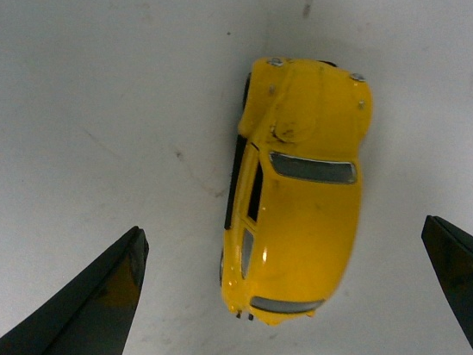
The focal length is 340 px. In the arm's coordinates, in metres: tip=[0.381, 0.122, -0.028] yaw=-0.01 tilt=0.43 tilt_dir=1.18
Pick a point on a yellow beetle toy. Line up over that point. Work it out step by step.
Yellow beetle toy: at (298, 191)
Where the gripper would land: (268, 227)
Offset right in the picture ≈ 0.009 m
Offset up in the picture ≈ 0.011 m
Picture right, in the arm's axes = (cos(yaw), sin(yaw)) = (cos(-0.01), sin(-0.01)) = (1.000, -0.010)
Picture up, in the arm's axes = (-sin(yaw), cos(yaw)) = (0.010, 1.000)
Move = offset right · picture right + offset up · picture up = 0.009 · (1.000, -0.010) + 0.011 · (0.010, 1.000) = (0.009, 0.011) m
Target = tip + move = (0.381, 0.122) + (0.009, 0.011) = (0.390, 0.133) m
Distance to move = √(0.009² + 0.011²) = 0.014 m
Lined up already (within 0.02 m)? 0.014 < 0.02, so yes
